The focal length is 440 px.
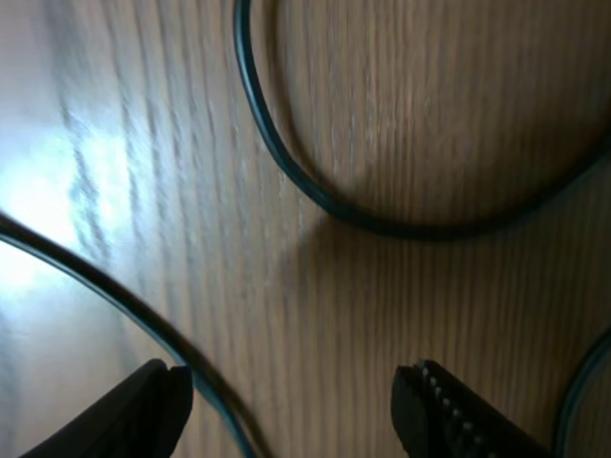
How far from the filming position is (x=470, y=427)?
0.068 meters

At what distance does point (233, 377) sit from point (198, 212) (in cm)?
6.1

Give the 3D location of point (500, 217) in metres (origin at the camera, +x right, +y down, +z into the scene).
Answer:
(0.062, -0.004, 0.142)

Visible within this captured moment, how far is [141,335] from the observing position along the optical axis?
15.0 cm

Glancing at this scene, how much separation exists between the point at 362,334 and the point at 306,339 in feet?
0.063

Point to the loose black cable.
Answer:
(426, 233)

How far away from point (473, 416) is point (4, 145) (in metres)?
0.146

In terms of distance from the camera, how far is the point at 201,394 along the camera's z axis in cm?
15.7

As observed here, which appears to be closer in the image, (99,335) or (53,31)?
(53,31)

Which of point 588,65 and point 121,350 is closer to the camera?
point 588,65

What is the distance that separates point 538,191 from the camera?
14.1cm

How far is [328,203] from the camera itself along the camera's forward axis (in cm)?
13.7

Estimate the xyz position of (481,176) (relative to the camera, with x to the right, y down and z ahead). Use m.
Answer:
(0.055, -0.016, 0.139)

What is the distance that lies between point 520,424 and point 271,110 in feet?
0.472

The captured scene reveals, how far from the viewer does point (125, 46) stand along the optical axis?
126mm

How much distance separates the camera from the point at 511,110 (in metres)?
0.134

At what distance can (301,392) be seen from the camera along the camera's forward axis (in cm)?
15.8
